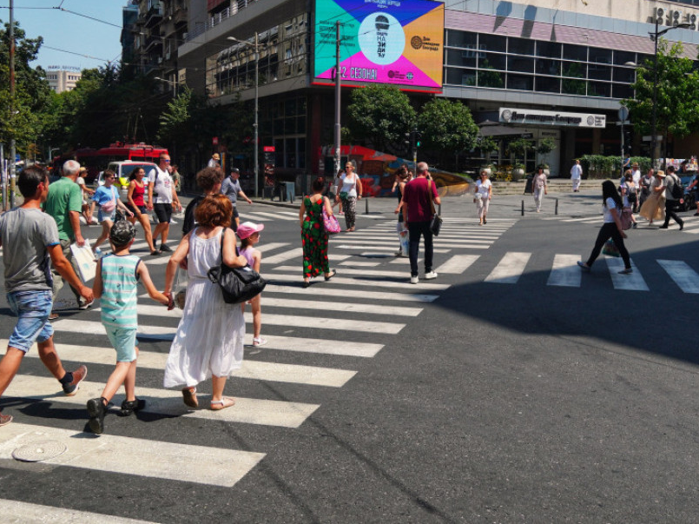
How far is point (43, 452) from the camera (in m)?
4.258
